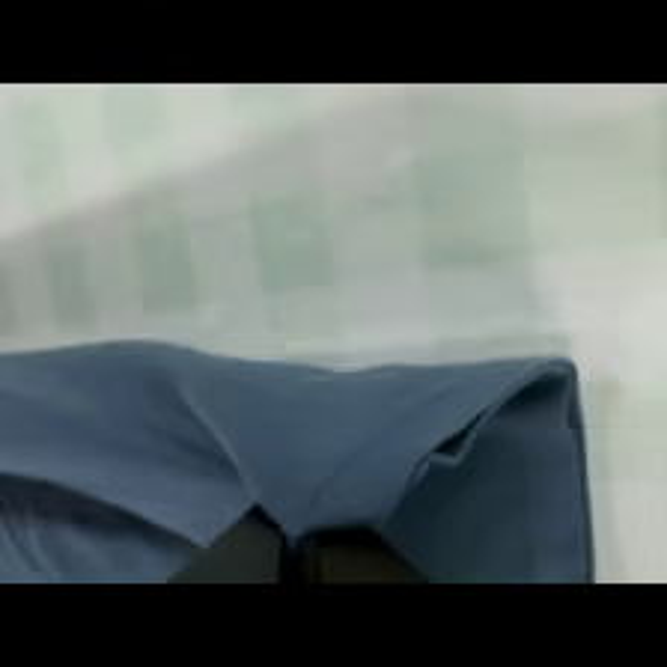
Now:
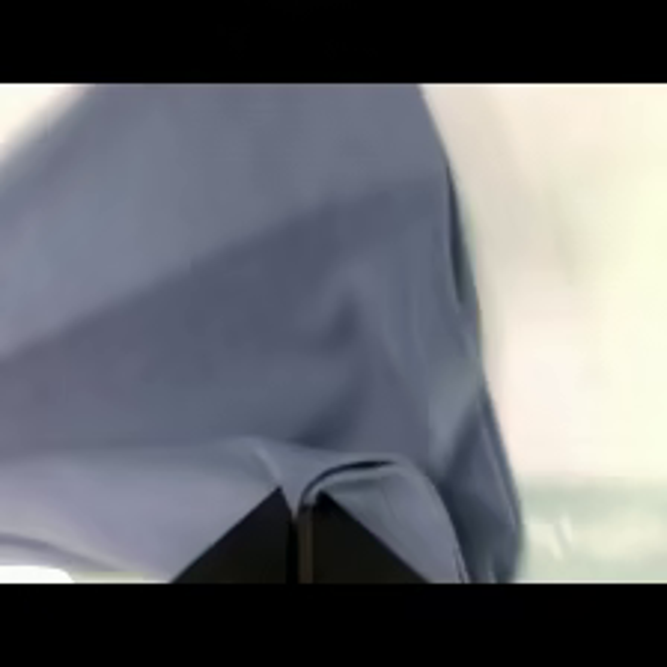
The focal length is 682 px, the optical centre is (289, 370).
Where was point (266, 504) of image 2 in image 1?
on the gripper
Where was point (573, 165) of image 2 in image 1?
out of view
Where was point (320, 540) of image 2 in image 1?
on the gripper
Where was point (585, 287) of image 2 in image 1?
out of view
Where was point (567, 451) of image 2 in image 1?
out of view
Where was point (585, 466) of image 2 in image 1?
out of view
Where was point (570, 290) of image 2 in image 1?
out of view
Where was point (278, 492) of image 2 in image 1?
on the gripper
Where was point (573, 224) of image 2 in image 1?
out of view
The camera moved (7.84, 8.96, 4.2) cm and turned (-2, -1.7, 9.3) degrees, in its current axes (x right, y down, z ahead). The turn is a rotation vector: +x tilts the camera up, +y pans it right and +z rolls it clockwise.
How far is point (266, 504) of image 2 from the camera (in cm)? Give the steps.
Match in image 1: it moves with the camera, so can't triangulate
Depth by eye ≈ 17.6 cm
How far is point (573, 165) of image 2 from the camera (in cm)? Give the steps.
Match in image 1: out of view, so can't triangulate
Depth by eye ≈ 18.0 cm
